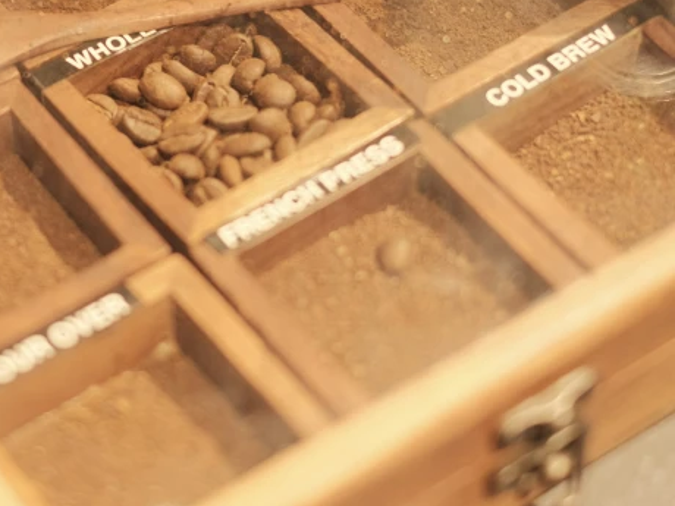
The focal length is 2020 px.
The estimated width of the metal latch is 0.7in.
The estimated width of the coffee bean pile is 2.1in.
The distance of the square compartment at (383, 269) from the coffee bean pile at (220, 112) is about 2.1in.
